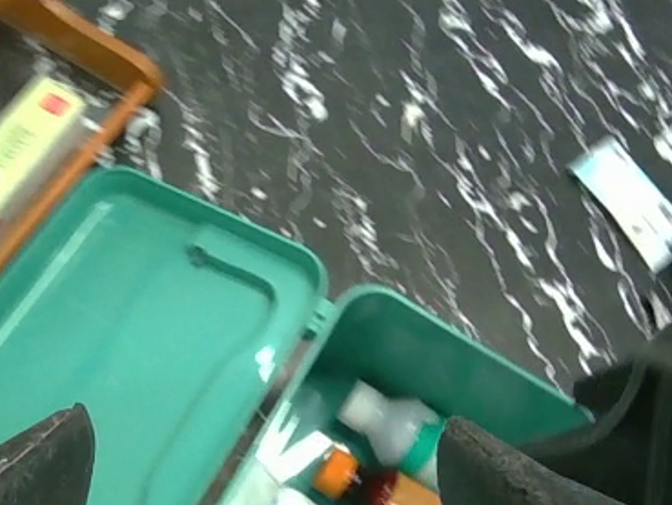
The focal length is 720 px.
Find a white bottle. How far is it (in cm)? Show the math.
Pixel: (401, 429)
Opposite edges: (382, 464), (414, 400)
Size in pixels = √((414 - 382)² + (464 - 400)²) = 72 px
Actual size ≈ 4.3 cm
Depth = focal length · actual size / size in pixels = 720 · 4.3 / 72 = 43.0 cm
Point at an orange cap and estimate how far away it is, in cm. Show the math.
Pixel: (337, 474)
Opposite edges: (324, 494), (349, 454)
Size in pixels = √((349 - 324)² + (494 - 454)²) = 47 px
Actual size ≈ 2.8 cm
Depth = focal length · actual size / size in pixels = 720 · 2.8 / 47 = 42.9 cm
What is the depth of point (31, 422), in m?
0.370
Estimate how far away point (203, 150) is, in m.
0.523
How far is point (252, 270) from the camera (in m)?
0.390
